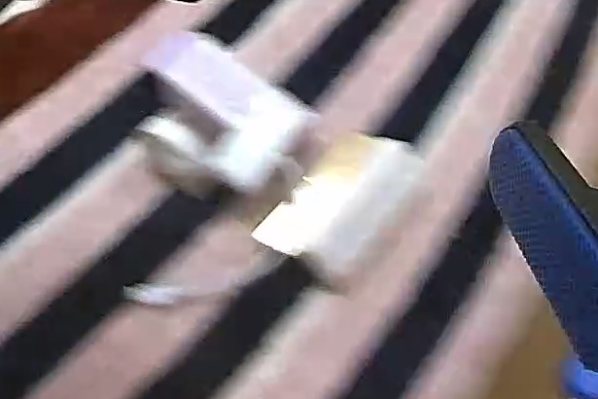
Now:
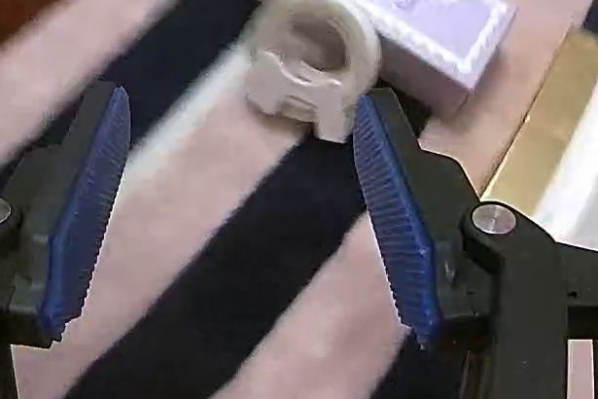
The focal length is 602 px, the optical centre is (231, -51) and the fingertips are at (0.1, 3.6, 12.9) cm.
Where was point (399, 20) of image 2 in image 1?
[233, 120]
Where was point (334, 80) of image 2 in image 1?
[193, 158]
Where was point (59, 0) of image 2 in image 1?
[46, 90]
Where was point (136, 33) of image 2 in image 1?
[89, 116]
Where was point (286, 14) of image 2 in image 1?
[171, 114]
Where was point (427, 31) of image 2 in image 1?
[249, 131]
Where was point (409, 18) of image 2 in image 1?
[239, 121]
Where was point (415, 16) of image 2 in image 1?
[244, 120]
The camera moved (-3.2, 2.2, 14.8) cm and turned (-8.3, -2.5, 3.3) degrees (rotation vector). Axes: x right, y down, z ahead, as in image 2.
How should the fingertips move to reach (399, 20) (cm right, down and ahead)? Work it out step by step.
In image 1: (233, 120)
Lens distortion: small
Corrected for the turn = (233, 120) rotated by (8.3, 2.5, -3.3) degrees = (266, 28)
Parallax in x = 266 - 399 = -133 px
Pixels from centre = 266 - 231 = 35 px
Depth = (focal length * move right - pixels from centre * move ahead) / parallax = (602 * (-3.2) - 35 * 14.8) / (-133) = (-1926.4 - 518) / (-133) = -2444.4 / (-133) = 18.4 cm
Right of the camera: about 5.3 cm
Down from the camera: about 2.3 cm
Offset = (right, down, depth) - fingertips = (5.3, 2.3, 18.4) - (0.1, 3.6, 12.9) = (5.2, -1.3, 5.5) cm
Between the fingers? no
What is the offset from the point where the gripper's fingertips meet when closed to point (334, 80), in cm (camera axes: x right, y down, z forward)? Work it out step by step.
In image 1: (193, 158)
Lens distortion: small
Corrected for the turn = (193, 158) rotated by (8.3, 2.5, -3.3) degrees = (229, 65)
Parallax in x = 229 - 334 = -105 px
Pixels from centre = 229 - 231 = -2 px
Depth = (focal length * move right - pixels from centre * move ahead) / parallax = (602 * (-3.2) - (-2) * 14.8) / (-105) = (-1926.4 - (-29.6)) / (-105) = -1896.8 / (-105) = 18.1 cm
Right of the camera = (x - centre x) * depth / focal length = (334 - 231) * 18.1 / 602 = 3.1 cm
Down from the camera = (y - centre y) * depth / focal length = (80 - (-51)) * 18.1 / 602 = 3.9 cm
Offset = (right, down, depth) - fingertips = (3.1, 3.9, 18.1) - (0.1, 3.6, 12.9) = (3.0, 0.3, 5.2) cm
Between the fingers? no
